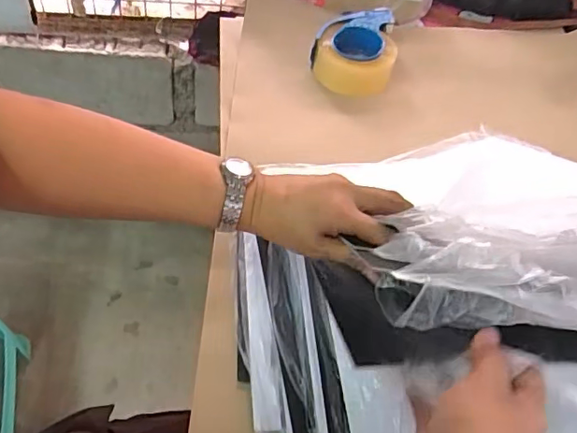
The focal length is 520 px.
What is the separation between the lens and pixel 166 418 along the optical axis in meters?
0.618

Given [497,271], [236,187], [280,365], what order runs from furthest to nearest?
[280,365] > [236,187] > [497,271]

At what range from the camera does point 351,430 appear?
1.493ft

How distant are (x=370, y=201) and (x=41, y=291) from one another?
1.140 meters

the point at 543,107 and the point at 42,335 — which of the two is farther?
the point at 42,335

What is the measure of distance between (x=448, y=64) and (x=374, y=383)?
59.6cm

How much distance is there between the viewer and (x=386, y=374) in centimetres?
47.4

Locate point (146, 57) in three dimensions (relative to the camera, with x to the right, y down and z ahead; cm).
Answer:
(-31.9, -35.7, 115.1)

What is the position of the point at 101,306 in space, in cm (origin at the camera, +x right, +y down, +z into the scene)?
(-47.0, 22.5, 128.7)

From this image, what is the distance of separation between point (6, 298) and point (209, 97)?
0.711 meters

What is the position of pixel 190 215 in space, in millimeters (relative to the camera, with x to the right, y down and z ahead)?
(-79, -1, 414)

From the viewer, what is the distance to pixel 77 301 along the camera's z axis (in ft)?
4.225

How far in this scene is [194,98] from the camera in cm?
123.2

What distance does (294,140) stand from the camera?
0.750 metres

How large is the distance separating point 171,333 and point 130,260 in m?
0.249

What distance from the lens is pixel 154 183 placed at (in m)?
0.397

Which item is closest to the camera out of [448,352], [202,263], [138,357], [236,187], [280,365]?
[448,352]

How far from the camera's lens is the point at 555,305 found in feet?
1.182

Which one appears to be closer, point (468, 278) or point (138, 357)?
point (468, 278)

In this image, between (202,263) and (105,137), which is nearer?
(105,137)

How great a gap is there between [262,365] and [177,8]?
0.884m

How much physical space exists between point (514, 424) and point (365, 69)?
58.5 cm

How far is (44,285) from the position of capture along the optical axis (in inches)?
51.62
